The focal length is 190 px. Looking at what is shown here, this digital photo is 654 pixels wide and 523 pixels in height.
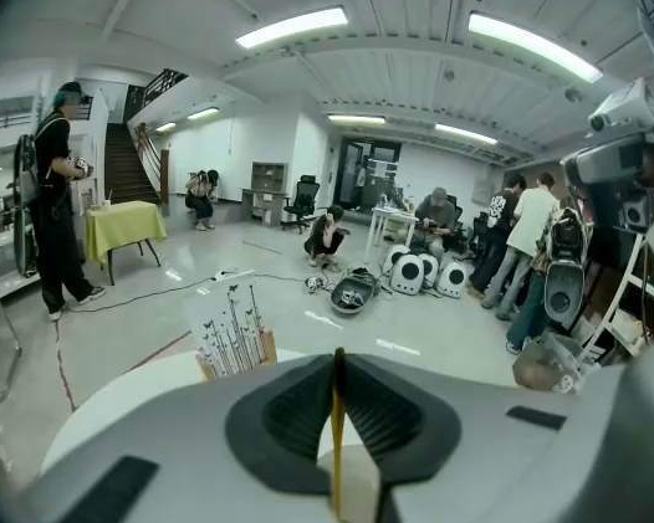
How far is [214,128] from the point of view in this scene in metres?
3.826

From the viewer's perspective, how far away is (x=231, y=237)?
2.776 meters

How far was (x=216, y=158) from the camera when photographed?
4.057 m

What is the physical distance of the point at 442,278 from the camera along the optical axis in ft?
6.469

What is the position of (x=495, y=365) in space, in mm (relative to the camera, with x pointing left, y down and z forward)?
(-1295, 805, 1020)

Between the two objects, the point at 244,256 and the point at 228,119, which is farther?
the point at 228,119

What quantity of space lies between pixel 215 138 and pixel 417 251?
517.8cm

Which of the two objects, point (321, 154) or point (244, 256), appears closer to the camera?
point (244, 256)

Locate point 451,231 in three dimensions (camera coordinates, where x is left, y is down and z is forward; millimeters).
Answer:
(-1576, -391, 2097)

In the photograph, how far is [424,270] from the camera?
2.021 metres

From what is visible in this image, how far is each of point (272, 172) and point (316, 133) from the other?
4.497 feet

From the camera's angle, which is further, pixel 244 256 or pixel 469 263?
pixel 469 263

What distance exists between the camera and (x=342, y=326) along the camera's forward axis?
131.7 centimetres

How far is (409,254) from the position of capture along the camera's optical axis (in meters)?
2.043

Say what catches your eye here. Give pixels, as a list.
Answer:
- pale cup (358, 496)
- spoon (337, 431)

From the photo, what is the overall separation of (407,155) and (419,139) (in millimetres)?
589

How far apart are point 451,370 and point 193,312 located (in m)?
1.442

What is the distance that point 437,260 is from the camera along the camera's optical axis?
200.1 cm
